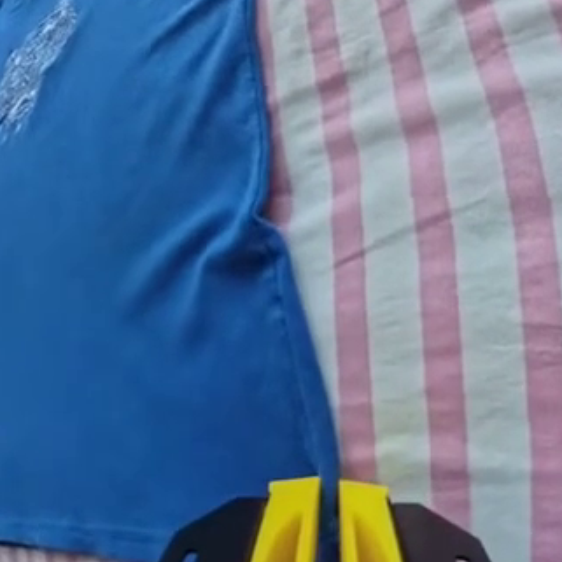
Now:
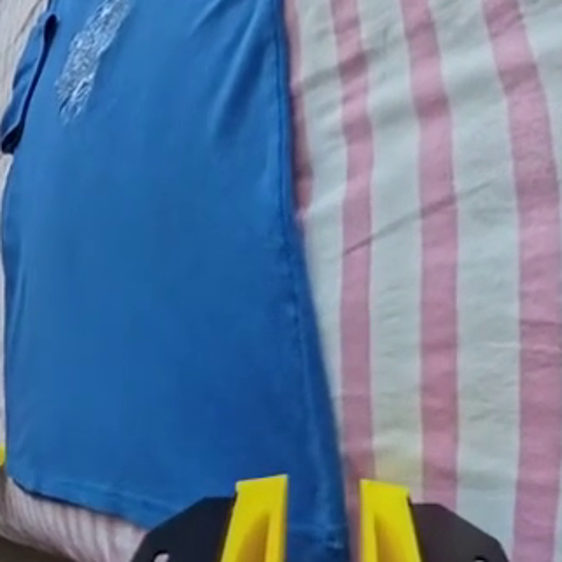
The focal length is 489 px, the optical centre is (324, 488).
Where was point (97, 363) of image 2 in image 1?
[47, 392]
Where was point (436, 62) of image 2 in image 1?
[422, 84]
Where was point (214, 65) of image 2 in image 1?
[179, 81]
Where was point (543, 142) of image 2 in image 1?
[533, 162]
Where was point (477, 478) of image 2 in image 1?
[489, 474]
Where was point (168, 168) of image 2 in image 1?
[128, 185]
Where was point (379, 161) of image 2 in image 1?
[366, 178]
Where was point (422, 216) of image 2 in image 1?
[417, 230]
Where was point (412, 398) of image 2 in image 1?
[417, 402]
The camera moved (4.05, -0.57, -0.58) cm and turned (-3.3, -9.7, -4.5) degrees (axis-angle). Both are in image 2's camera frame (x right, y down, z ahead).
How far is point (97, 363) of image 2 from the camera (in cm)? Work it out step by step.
Match in image 1: (47, 392)
Lens distortion: too large to triangulate
Depth ~ 37.4 cm
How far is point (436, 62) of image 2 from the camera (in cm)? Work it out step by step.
Match in image 1: (422, 84)
Lens distortion: too large to triangulate
Depth ~ 16.7 cm
